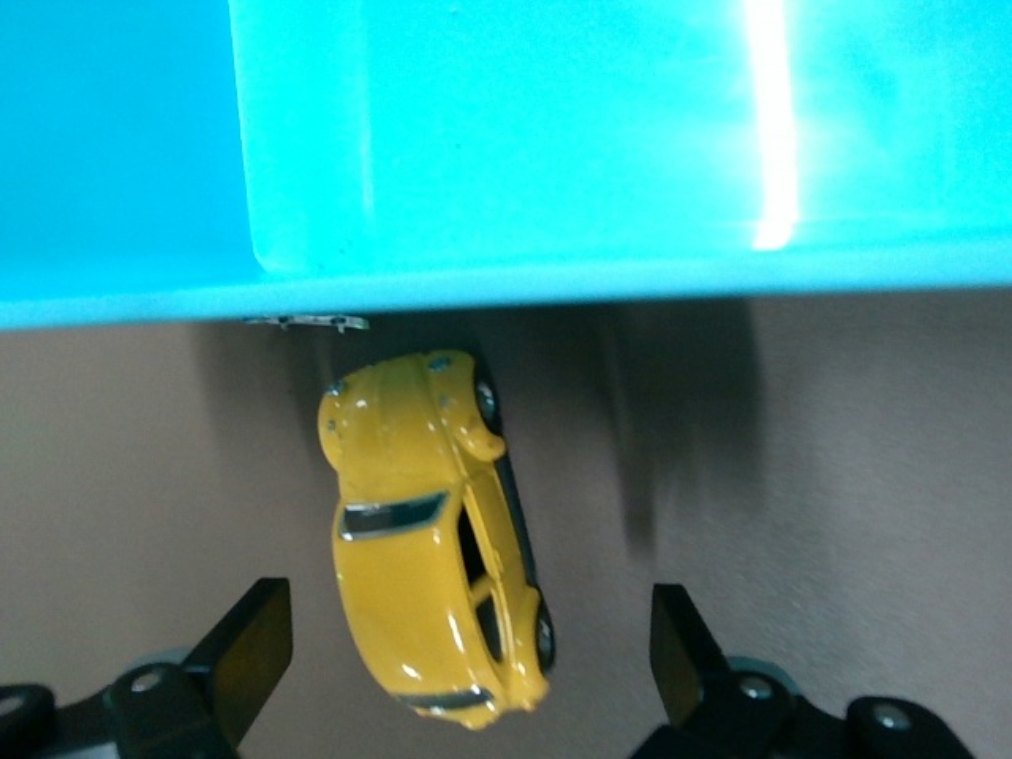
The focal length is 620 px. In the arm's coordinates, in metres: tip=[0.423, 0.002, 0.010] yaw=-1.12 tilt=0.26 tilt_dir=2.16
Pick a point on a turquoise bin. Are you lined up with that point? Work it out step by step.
Turquoise bin: pixel (633, 143)
Where the gripper would land: (472, 617)
Gap right in the picture ≈ 0.040 m
Gap up in the picture ≈ 0.123 m
Picture right, in the arm's axes = (cos(yaw), sin(yaw)) = (cos(-1.12), sin(-1.12)) = (0.436, -0.900)
Picture up, in the arm's axes = (-sin(yaw), cos(yaw)) = (0.900, 0.436)
Move = gap right * picture right + gap up * picture up = 0.040 * (0.436, -0.900) + 0.123 * (0.900, 0.436) = (0.128, 0.018) m
New position = tip + move = (0.423, 0.002) + (0.128, 0.018) = (0.551, 0.020) m
Length of the move = sqrt(0.128^2 + 0.018^2) = 0.129 m
Lined up (within 0.02 m)? 0.129 >= 0.02, so no
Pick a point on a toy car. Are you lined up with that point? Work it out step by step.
Toy car: pixel (430, 539)
Where the gripper would land: (472, 617)
Gap right in the picture ≈ -0.006 m
Gap up in the picture ≈ 0.026 m
Picture right, in the arm's axes = (cos(yaw), sin(yaw)) = (cos(-1.12), sin(-1.12)) = (0.436, -0.900)
Picture up, in the arm's axes = (-sin(yaw), cos(yaw)) = (0.900, 0.436)
Move = gap right * picture right + gap up * picture up = -0.006 * (0.436, -0.900) + 0.026 * (0.900, 0.436) = (0.021, 0.017) m
New position = tip + move = (0.423, 0.002) + (0.021, 0.017) = (0.444, 0.019) m
Length of the move = sqrt(0.021^2 + 0.017^2) = 0.027 m
Lined up (within 0.02 m)? 0.027 >= 0.02, so no
